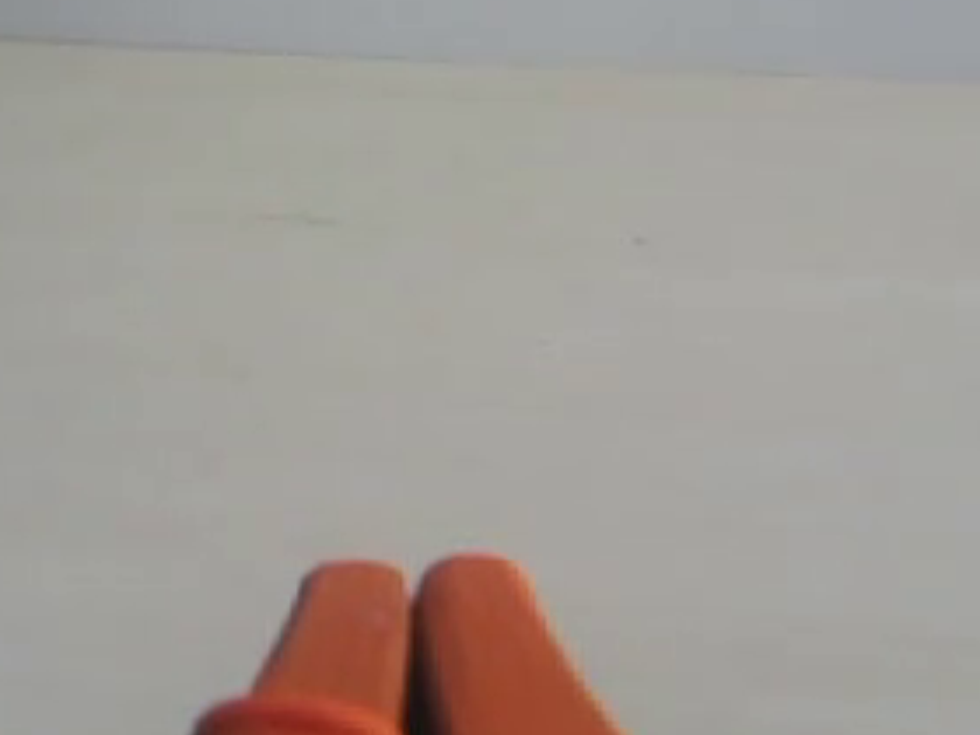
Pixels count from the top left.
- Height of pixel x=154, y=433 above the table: 0.0 inches
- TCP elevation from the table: 7.9 inches
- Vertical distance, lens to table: 11.4 inches
